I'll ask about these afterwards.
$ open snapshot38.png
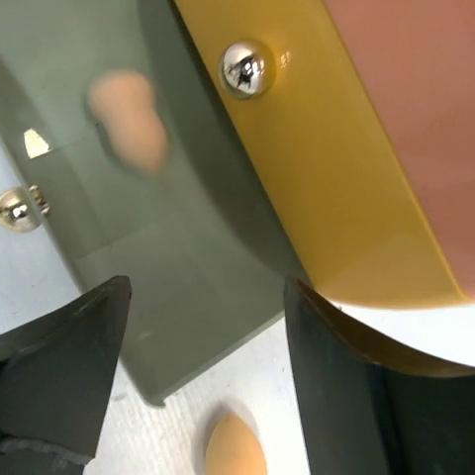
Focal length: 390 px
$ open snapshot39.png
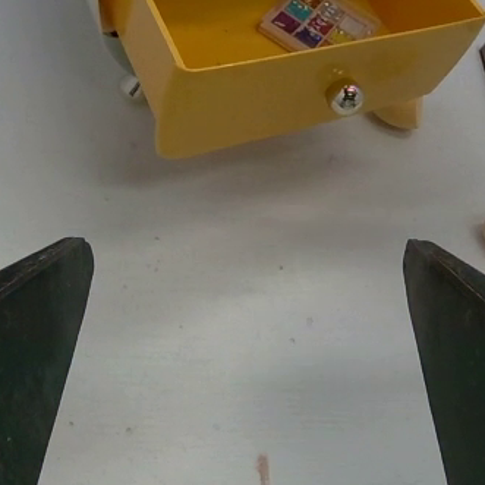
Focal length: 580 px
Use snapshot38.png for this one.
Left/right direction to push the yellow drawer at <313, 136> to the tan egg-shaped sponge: left.
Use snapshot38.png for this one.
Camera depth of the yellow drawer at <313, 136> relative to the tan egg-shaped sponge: closer.
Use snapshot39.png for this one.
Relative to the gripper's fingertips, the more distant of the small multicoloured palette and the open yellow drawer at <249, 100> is the small multicoloured palette.
